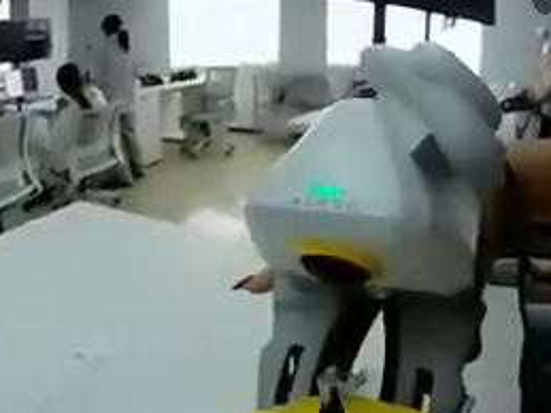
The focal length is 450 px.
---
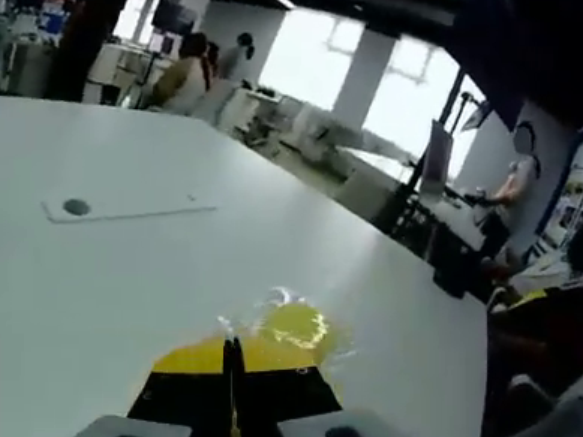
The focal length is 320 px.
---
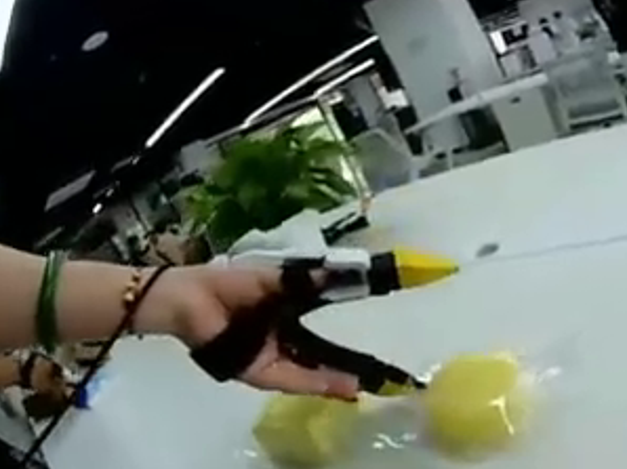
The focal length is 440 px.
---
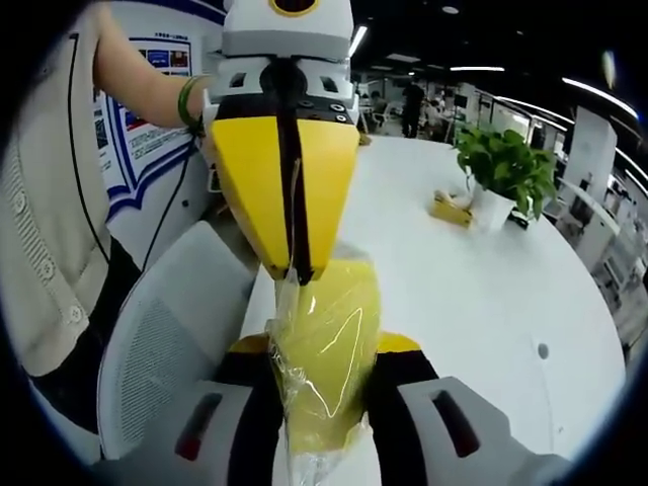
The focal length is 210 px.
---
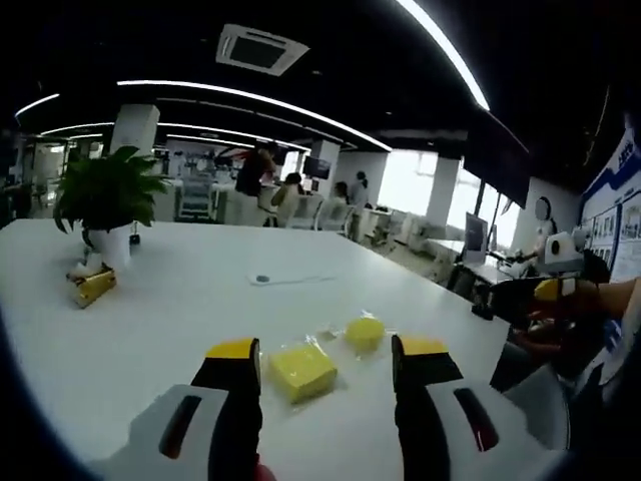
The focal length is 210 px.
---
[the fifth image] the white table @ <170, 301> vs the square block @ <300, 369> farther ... the white table
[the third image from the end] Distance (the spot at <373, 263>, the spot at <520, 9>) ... 20.6 feet
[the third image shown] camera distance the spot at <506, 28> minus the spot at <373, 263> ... 16.0 feet
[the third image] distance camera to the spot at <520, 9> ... 16.5 feet
